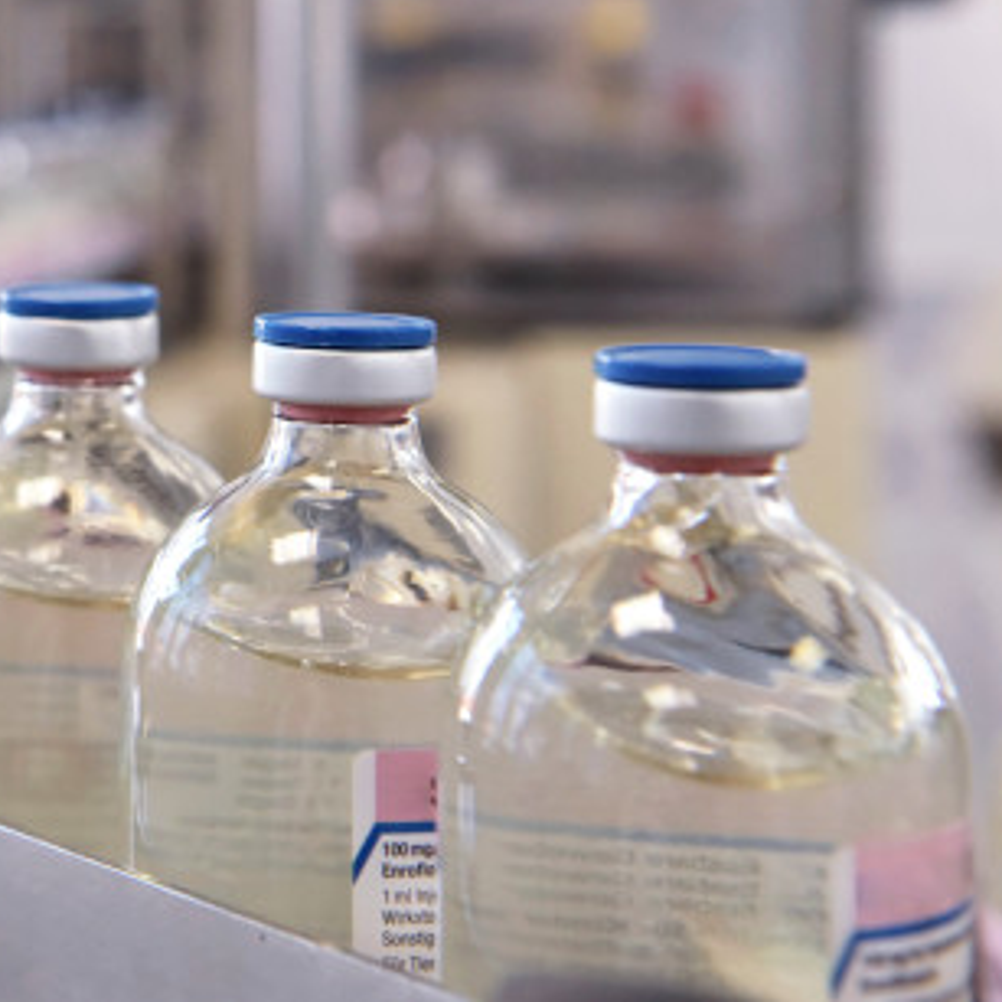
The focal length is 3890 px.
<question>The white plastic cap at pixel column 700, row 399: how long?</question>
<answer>21 mm</answer>
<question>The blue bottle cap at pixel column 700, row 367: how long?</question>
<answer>21 mm</answer>
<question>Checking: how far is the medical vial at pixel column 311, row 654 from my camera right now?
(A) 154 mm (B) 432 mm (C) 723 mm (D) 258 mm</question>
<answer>(B) 432 mm</answer>
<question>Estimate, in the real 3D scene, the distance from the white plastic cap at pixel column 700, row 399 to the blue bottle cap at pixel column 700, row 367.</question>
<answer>3 mm</answer>
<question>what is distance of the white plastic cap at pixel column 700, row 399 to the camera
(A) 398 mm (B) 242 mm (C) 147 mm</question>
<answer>(A) 398 mm</answer>
